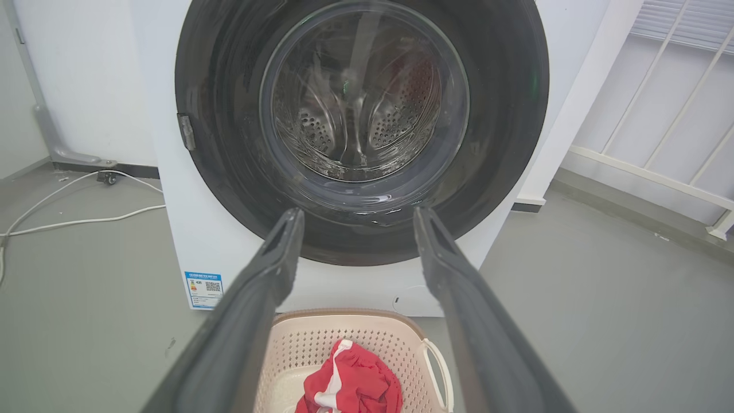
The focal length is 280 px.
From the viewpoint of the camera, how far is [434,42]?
1.232 ft

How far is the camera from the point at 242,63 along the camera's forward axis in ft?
1.173

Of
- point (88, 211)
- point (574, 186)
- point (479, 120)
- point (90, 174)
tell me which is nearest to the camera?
point (479, 120)

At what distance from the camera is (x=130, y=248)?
766mm

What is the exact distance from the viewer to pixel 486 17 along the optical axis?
326 mm

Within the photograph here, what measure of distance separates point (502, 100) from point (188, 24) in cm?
39.7

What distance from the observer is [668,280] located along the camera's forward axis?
99.2 cm

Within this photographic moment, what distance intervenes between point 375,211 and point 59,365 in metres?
0.662

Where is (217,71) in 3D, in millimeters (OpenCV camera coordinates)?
(-181, -157, 349)

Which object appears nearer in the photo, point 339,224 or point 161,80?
point 161,80

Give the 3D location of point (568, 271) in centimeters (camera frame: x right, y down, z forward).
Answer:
(71.7, 25.8, 96.7)

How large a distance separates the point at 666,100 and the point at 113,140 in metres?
2.323

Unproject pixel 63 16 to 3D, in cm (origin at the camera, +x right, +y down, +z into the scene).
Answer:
(-87.6, -53.0, 76.9)

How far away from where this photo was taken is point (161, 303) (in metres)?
0.643

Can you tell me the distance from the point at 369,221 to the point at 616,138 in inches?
65.87

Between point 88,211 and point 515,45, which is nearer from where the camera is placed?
point 515,45

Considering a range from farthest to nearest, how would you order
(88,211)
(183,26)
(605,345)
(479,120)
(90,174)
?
1. (90,174)
2. (88,211)
3. (605,345)
4. (479,120)
5. (183,26)

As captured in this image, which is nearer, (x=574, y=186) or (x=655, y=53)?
(x=655, y=53)

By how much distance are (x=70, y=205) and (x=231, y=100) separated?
923 mm

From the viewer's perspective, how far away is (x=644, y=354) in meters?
0.709

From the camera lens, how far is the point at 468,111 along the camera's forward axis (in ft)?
1.327

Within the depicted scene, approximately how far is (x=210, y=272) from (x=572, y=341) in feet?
2.943

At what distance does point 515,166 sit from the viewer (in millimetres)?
418
